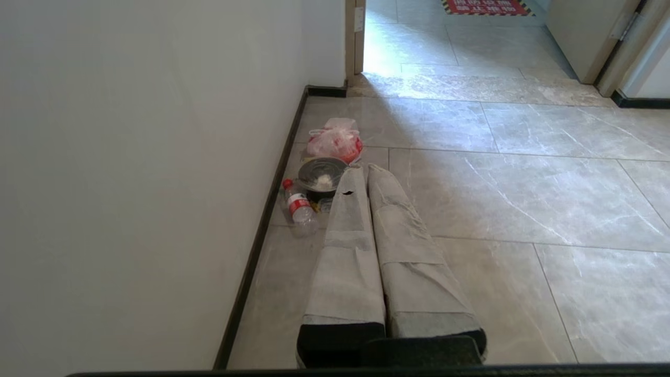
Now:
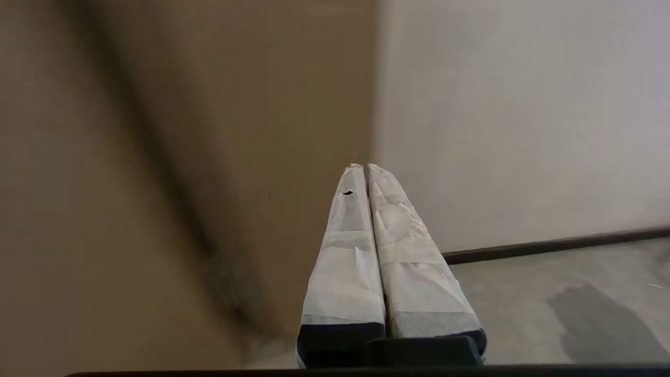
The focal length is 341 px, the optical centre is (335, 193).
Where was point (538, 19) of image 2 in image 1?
out of view
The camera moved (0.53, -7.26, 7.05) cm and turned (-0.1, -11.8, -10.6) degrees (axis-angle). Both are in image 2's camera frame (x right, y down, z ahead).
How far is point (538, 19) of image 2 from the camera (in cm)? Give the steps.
Match in image 1: out of view, so can't triangulate
Depth: about 49.3 cm
